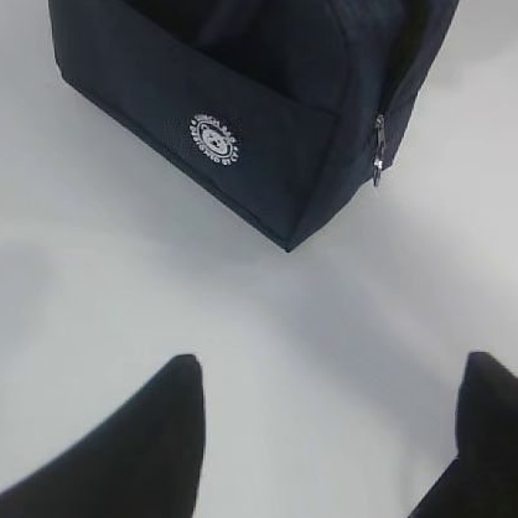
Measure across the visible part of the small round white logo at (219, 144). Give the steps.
Physical span: about 3.4 cm
Edges: (193, 118), (235, 160)
Span in pixels = sqrt((235 - 193)^2 + (160 - 118)^2) = 59 px
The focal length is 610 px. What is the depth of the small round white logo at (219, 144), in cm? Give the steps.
Depth = focal length * physical span / span in pixels = 610 * 3.4 / 59 = 35.2 cm
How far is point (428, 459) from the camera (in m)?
0.37
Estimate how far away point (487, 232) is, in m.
0.44
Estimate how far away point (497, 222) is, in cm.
44.2
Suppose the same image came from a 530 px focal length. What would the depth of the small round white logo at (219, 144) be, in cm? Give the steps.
Depth = focal length * physical span / span in pixels = 530 * 3.4 / 59 = 30.5 cm
